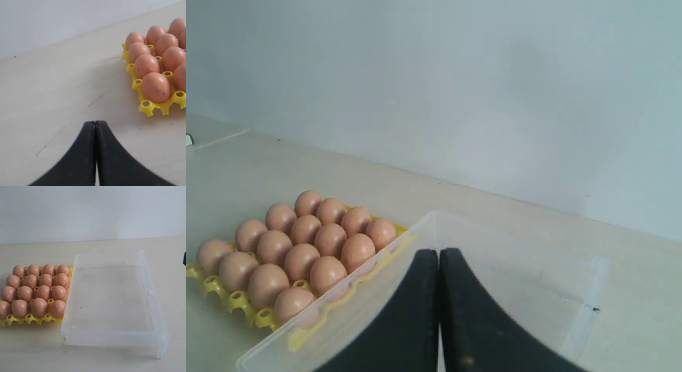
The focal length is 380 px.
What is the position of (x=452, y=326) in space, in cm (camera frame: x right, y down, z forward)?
(0.4, 3.2, 7.8)

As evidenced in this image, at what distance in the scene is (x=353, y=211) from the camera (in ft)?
1.752

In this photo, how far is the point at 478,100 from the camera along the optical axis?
2.164 feet

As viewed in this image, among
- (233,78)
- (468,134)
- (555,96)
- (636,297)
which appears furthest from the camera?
(233,78)

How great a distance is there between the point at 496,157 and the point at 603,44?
0.252 m

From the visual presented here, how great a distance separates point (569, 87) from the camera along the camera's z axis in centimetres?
57.5

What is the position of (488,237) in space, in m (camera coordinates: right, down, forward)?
(0.075, 0.090, 0.515)

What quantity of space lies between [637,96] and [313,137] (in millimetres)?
695

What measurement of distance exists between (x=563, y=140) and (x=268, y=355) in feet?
1.629

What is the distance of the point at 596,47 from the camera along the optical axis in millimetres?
534

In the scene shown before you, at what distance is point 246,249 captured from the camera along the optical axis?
49.8 cm

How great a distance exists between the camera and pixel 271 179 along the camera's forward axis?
76.5 centimetres

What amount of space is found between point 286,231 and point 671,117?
0.555 meters

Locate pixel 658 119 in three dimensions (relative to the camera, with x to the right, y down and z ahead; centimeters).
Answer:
(31.5, -7.1, 53.6)

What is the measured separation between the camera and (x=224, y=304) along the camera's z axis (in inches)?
17.44

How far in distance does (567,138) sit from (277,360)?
0.495m

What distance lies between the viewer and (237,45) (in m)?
0.922

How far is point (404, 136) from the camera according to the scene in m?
0.780

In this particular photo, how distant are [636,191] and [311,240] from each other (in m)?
0.487

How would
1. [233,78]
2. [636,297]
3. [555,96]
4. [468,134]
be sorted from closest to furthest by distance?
[636,297]
[555,96]
[468,134]
[233,78]

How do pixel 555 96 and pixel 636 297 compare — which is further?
pixel 555 96

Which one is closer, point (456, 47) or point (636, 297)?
point (636, 297)

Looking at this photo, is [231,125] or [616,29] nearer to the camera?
[616,29]
